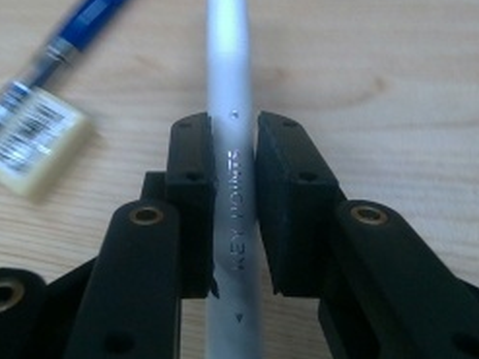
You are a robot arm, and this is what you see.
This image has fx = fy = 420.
In the camera image, which way should you not move to go from the blue pen seen at [72, 35] toward the silver-white pen seen at [231, 74], left or right?
Answer:
Left.
If a vertical line swept across the image from right to left, which would it hit last: the silver-white pen seen at [231, 74] or the blue pen seen at [72, 35]?
Answer:
The blue pen.
